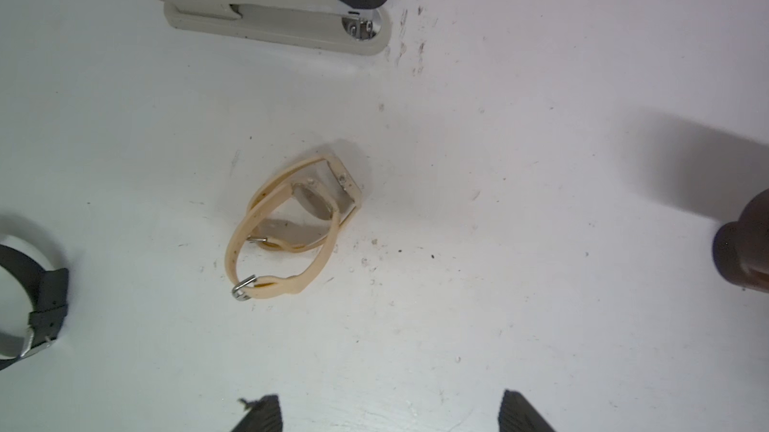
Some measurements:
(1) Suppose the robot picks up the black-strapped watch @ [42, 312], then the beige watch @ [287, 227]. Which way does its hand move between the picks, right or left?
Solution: right
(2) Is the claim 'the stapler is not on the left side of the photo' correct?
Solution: no
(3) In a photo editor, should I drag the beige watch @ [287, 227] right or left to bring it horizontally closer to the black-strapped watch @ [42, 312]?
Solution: left
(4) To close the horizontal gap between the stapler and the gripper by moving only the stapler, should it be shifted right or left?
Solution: right
